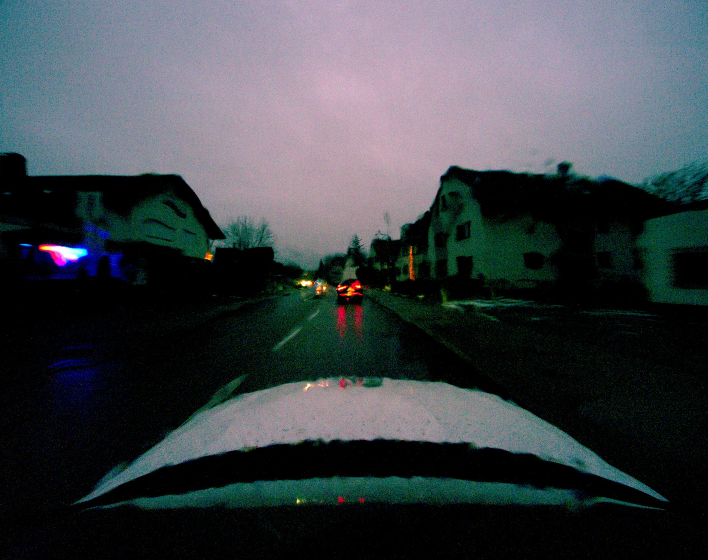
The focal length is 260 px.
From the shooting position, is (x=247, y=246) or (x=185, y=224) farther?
(x=247, y=246)

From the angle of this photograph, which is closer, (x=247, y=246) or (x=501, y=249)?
(x=501, y=249)

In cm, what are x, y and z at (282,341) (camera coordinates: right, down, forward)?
(-193, 158, 666)

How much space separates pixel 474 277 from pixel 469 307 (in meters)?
9.83

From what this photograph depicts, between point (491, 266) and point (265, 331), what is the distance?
55.8ft

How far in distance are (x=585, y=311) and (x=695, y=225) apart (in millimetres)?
4747

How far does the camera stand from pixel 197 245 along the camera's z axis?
28457mm

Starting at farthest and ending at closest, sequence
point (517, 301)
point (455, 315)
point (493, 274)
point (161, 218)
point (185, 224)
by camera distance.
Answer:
point (185, 224), point (161, 218), point (493, 274), point (517, 301), point (455, 315)

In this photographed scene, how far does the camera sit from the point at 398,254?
43011mm

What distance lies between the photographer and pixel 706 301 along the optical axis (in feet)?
30.7

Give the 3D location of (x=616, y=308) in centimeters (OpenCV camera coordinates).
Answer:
(1029, 119, 1060)

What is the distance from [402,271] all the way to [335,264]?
18.5 meters

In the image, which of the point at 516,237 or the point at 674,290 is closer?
the point at 674,290

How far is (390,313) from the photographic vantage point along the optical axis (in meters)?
11.6

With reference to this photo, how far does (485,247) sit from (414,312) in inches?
435

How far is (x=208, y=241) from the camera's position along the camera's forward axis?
31156 mm

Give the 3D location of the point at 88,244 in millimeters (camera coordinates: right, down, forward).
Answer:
(-13376, -1656, 13086)

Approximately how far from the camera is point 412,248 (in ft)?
118

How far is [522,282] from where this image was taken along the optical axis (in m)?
19.6

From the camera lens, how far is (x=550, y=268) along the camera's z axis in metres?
19.9

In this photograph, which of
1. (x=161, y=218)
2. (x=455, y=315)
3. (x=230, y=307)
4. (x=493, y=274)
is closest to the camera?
(x=455, y=315)

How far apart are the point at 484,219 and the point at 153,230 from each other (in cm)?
2640

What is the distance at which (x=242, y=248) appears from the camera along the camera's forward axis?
125 ft
